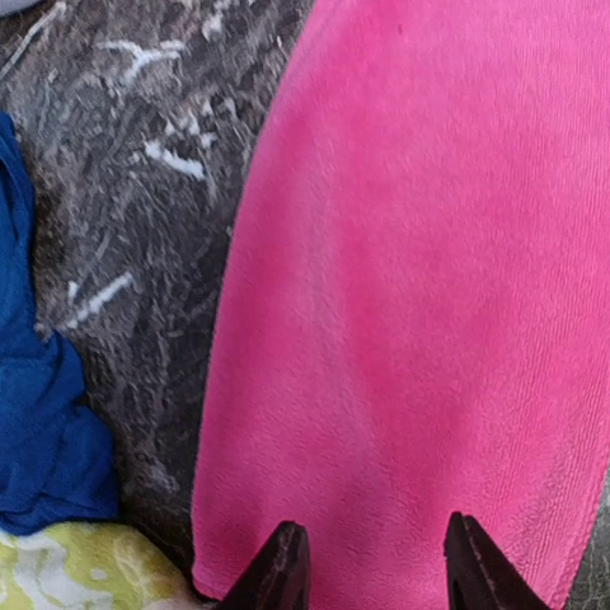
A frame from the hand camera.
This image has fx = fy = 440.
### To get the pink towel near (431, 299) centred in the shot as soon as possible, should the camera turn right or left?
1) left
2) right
2) right

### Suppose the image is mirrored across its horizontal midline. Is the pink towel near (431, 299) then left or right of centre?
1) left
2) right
2) right

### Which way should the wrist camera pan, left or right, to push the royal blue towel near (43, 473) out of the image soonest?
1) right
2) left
1) right

